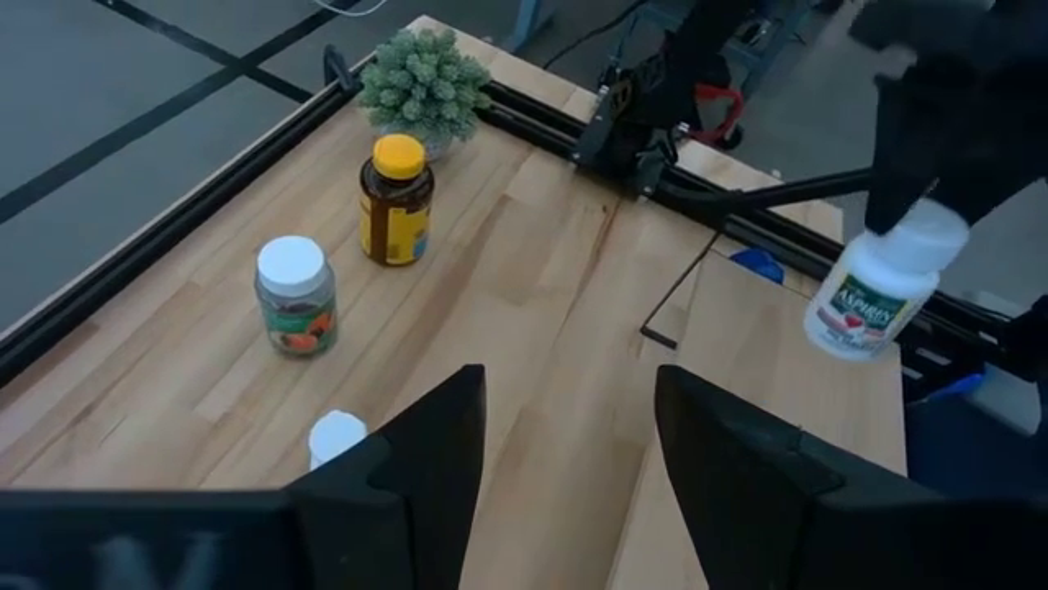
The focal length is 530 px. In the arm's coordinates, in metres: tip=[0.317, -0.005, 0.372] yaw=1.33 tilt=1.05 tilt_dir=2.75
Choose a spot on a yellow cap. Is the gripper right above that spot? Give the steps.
Yellow cap: pixel (398, 156)
Spot straight below the gripper: below the image
Offset right in the image: about -0.075 m
Offset up in the image: about 0.357 m
Image right, in the arm's axes = (cos(yaw), sin(yaw)) = (cos(1.33), sin(1.33)) = (0.238, 0.971)
Image up, in the arm's axes = (-sin(yaw), cos(yaw)) = (-0.971, 0.238)
Move = offset right * image right + offset up * image up = -0.075 * (0.238, 0.971) + 0.357 * (-0.971, 0.238) = (-0.364, 0.012) m
Target = tip + move = (0.317, -0.005) + (-0.364, 0.012) = (-0.047, 0.007) m
Distance to move = sqrt((-0.364)^2 + 0.012^2) = 0.364 m
Lined up (within 0.02 m)? 0.364 >= 0.02, so no
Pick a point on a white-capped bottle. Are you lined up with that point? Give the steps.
White-capped bottle: pixel (881, 281)
Spot straight below the gripper: below the image
Offset right in the image: about 0.214 m
Offset up in the image: about 0.141 m
Image right, in the arm's axes = (cos(yaw), sin(yaw)) = (cos(1.33), sin(1.33)) = (0.238, 0.971)
Image up, in the arm's axes = (-sin(yaw), cos(yaw)) = (-0.971, 0.238)
Move = offset right * image right + offset up * image up = 0.214 * (0.238, 0.971) + 0.141 * (-0.971, 0.238) = (-0.086, 0.241) m
Target = tip + move = (0.317, -0.005) + (-0.086, 0.241) = (0.231, 0.236) m
Distance to move = sqrt((-0.086)^2 + 0.241^2) = 0.256 m
Lined up (within 0.02 m)? 0.256 >= 0.02, so no
